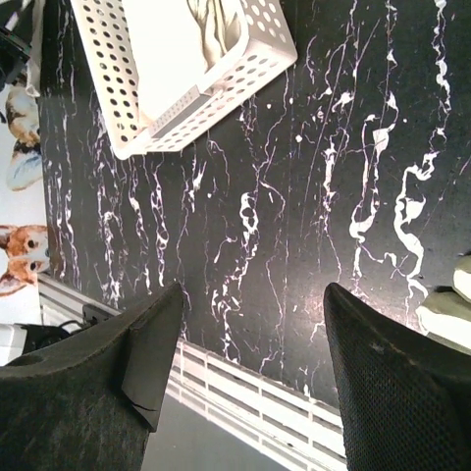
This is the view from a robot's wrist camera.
**Question:** Tell the distance of the fingers tips to the storage basket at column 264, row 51. Use a full sentence.
**Answer:** The distance from the fingertips to the storage basket is 235 mm.

